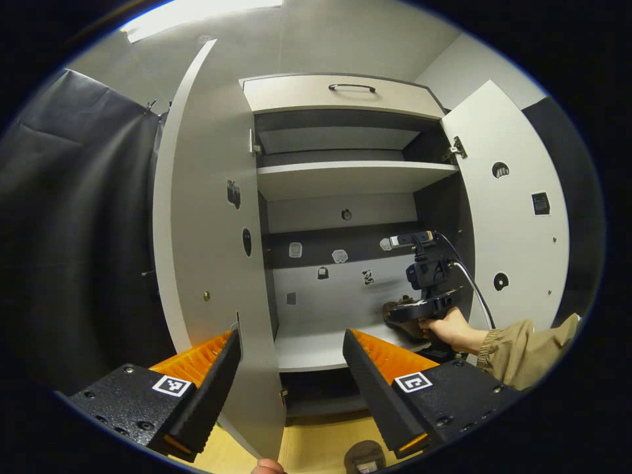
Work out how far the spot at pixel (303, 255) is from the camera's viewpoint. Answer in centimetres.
59.8 centimeters
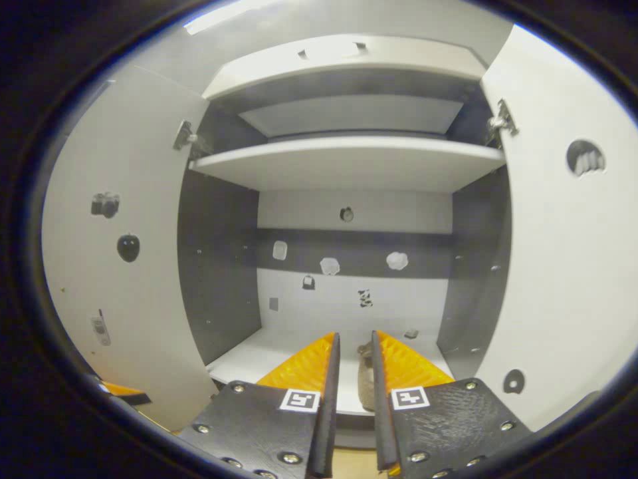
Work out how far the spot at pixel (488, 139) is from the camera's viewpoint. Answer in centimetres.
20.1 centimeters
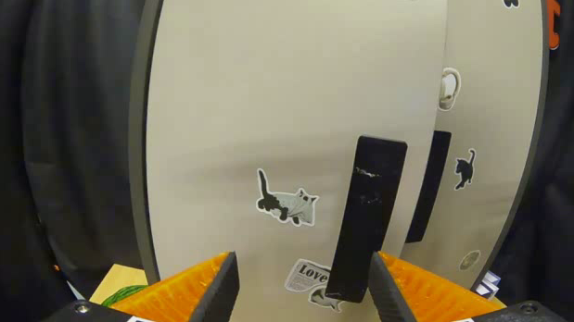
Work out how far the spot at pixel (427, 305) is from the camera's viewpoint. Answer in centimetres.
9.2 centimeters
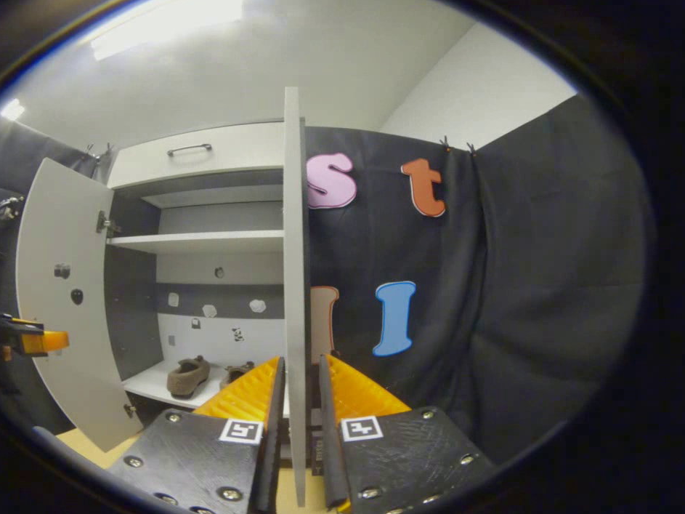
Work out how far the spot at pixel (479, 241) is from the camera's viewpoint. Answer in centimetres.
86.2 centimeters
